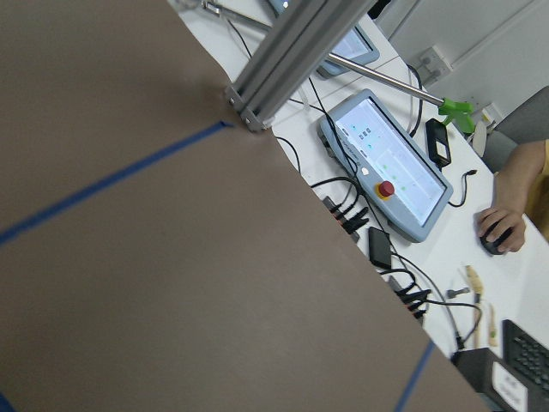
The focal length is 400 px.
Depth-wise, pixel (378, 285) exceeds pixel (134, 381) by 19.5 cm.
Depth-wise, pixel (419, 217) exceeds pixel (305, 281) by 28.8 cm.
Depth-wise, pixel (321, 123) exceeds pixel (99, 154) by 32.9 cm.
